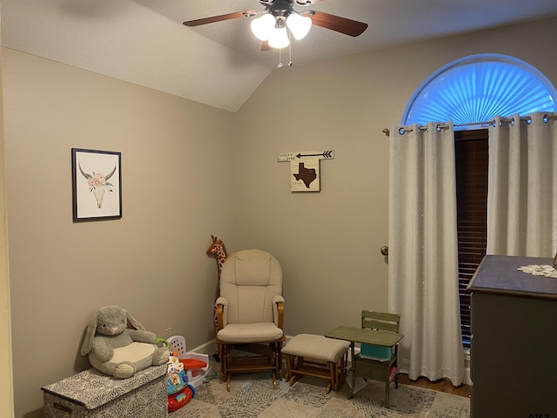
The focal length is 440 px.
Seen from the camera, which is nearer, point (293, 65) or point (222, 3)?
point (222, 3)

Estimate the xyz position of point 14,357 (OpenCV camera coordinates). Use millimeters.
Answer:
(-1526, 855, 2547)

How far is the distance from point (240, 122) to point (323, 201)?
1199 mm

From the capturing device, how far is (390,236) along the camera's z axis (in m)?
3.57

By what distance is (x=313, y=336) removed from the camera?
3.63 metres

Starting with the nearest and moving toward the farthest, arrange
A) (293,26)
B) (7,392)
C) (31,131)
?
(7,392)
(293,26)
(31,131)

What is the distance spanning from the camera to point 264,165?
429 cm

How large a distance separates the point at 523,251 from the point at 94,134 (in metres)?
3.09

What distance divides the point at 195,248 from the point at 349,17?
7.39 ft

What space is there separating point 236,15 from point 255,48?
1404 mm

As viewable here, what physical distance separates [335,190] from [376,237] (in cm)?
54

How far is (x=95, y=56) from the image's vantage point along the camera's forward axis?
9.42 feet

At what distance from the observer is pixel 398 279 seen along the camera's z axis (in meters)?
3.58

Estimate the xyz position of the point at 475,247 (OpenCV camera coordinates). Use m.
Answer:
(1.54, 0.30, 3.44)

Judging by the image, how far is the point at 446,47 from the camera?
3414 mm

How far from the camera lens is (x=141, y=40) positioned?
3.00 m

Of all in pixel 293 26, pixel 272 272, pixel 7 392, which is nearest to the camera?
pixel 7 392

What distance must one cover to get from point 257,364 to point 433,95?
2623 millimetres

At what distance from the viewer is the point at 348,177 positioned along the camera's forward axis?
3.86m

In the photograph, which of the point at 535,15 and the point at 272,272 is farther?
the point at 272,272

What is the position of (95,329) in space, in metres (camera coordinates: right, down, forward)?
(-1.20, 0.79, 2.89)

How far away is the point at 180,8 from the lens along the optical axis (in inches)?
109

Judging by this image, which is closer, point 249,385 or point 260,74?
point 249,385
